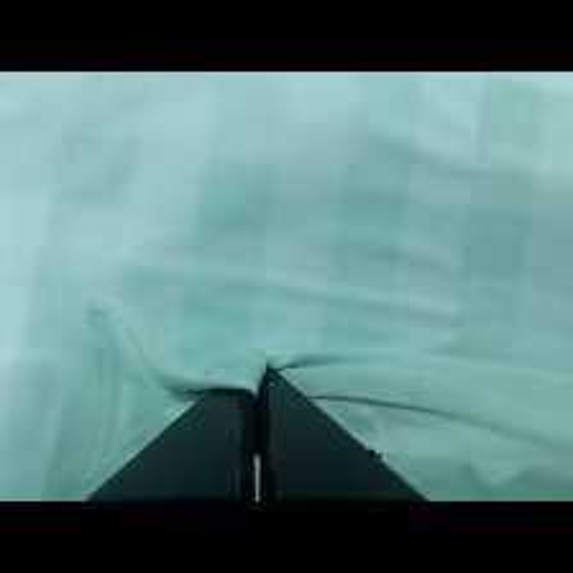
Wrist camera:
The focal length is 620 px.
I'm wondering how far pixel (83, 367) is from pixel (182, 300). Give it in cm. 6.1 centimetres
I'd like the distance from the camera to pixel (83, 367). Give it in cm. 31.5 centimetres
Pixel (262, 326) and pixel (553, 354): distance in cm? 17.1 centimetres
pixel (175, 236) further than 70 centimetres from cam no
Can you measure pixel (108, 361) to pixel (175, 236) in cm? 7.4 centimetres
